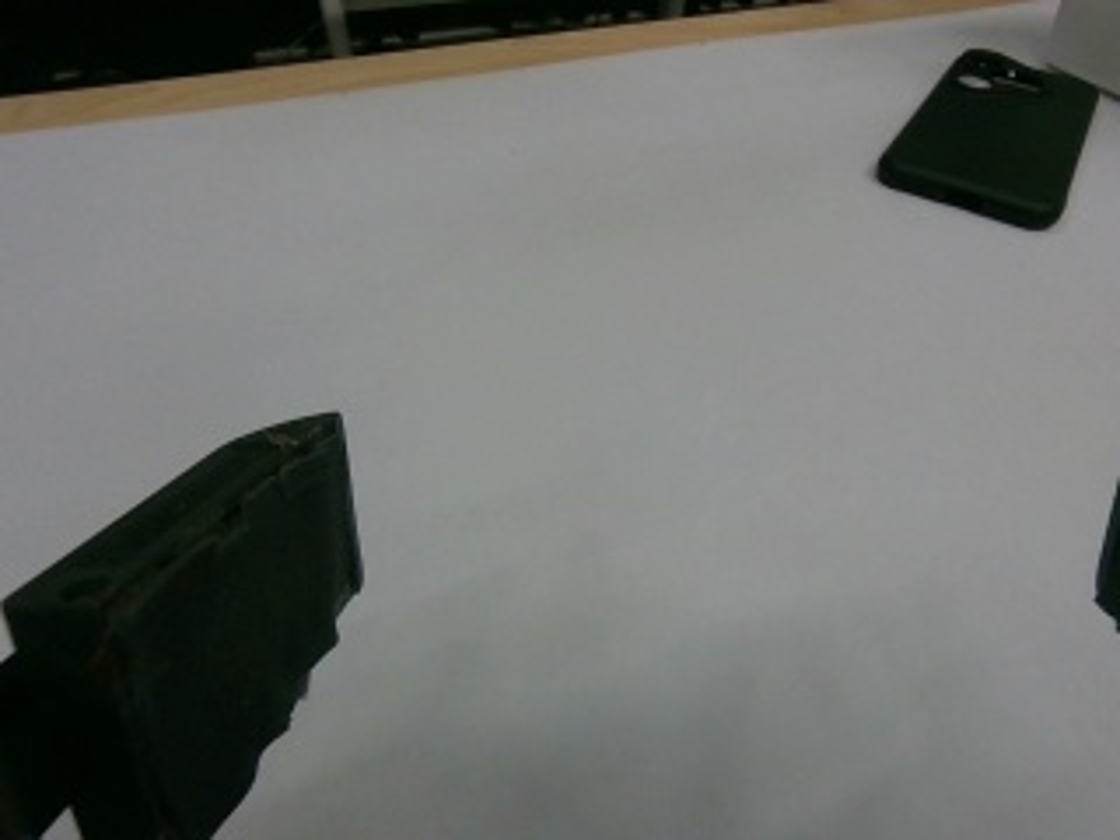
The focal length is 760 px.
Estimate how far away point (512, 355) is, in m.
0.23
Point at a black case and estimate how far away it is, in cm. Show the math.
Position in the image: (988, 138)
Edge pixels: (917, 111), (1077, 161)
Size in pixels = sqrt((1077 - 917)^2 + (161 - 111)^2) = 168 px
True size ≈ 7.4 cm
Distance from the camera = focal length * true size / size in pixels = 760 * 7.4 / 168 = 33.5 cm
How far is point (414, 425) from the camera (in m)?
0.20
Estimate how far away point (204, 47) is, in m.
1.41
